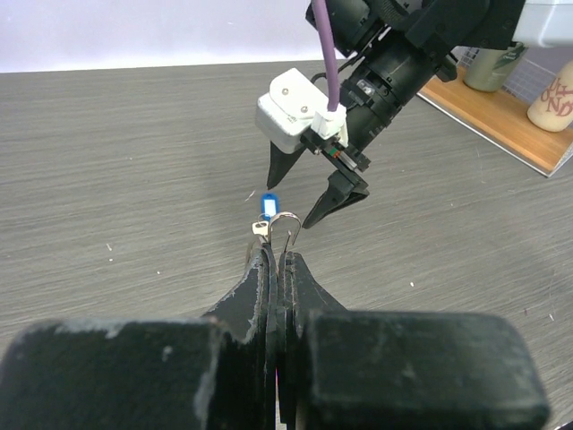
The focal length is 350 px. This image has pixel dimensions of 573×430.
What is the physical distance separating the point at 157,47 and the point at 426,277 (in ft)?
1.92

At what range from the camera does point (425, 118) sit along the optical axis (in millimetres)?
672

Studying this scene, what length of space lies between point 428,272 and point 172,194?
34.7cm

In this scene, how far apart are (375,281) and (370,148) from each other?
0.25 metres

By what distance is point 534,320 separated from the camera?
0.44 metres

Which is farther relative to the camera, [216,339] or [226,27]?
[226,27]

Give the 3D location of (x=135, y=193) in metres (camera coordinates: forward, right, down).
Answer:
(0.450, -0.195, -0.031)

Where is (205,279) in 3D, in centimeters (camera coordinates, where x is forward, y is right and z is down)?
(39.6, -9.2, 7.0)

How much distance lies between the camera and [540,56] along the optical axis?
2.362 feet

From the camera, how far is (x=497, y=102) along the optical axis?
74.1 centimetres

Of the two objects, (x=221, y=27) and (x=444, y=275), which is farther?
(x=221, y=27)

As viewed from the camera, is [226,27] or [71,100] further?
[226,27]

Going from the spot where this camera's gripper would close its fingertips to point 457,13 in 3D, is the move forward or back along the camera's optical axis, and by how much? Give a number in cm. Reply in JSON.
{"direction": "forward", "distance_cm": 8.7}

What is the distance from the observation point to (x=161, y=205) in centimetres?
44.5

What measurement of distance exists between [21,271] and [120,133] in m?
0.23

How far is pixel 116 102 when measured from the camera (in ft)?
1.79

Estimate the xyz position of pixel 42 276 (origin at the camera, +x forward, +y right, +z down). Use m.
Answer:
(0.366, -0.257, 0.062)

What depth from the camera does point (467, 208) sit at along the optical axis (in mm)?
539

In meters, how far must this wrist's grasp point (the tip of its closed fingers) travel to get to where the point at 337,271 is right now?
0.29

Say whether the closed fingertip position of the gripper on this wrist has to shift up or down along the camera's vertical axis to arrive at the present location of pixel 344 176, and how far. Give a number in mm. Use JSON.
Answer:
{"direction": "up", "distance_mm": 52}

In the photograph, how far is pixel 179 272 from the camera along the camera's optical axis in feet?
1.30

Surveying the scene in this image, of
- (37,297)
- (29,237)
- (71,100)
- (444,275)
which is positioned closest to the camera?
(37,297)

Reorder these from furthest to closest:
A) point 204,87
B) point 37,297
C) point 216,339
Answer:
1. point 204,87
2. point 37,297
3. point 216,339

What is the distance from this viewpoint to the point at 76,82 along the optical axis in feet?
1.83

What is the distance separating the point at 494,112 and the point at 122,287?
74.9 centimetres

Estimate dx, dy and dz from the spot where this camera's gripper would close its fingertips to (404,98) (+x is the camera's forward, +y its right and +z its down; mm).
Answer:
(152, 104, -121)

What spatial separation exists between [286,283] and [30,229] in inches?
16.20
